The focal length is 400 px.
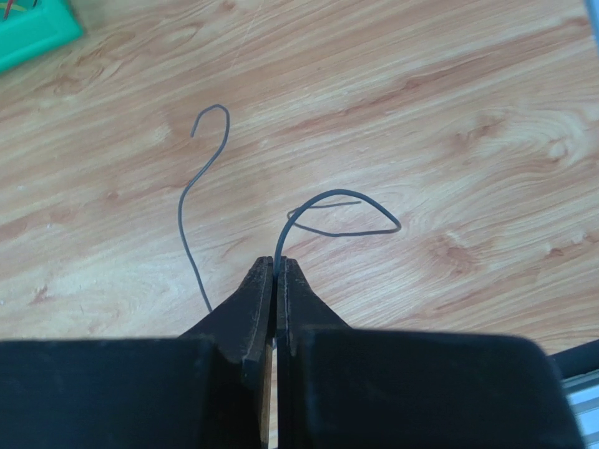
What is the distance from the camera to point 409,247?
344 millimetres

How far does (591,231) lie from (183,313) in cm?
35.0

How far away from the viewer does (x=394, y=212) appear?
34.0cm

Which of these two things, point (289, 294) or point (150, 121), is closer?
point (289, 294)

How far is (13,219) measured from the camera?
0.329 m

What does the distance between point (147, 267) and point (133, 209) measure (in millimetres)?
51

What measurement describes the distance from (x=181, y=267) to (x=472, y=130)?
0.268 m

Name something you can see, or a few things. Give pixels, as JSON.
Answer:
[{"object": "dark grey cable", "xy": [180, 214]}]

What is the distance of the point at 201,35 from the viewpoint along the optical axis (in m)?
0.320

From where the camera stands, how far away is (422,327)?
35.1 cm

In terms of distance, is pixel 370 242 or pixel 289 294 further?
pixel 370 242

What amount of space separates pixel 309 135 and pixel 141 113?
0.460 feet

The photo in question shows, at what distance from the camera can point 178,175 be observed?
1.085 feet

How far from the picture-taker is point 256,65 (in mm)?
324

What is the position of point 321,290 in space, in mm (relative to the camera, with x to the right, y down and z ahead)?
(18, 57, 345)

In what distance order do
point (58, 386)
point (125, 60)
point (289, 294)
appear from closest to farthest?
point (58, 386) < point (289, 294) < point (125, 60)

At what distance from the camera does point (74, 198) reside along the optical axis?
0.330 m

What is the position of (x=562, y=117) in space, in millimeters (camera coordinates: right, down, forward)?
(213, -87, 337)
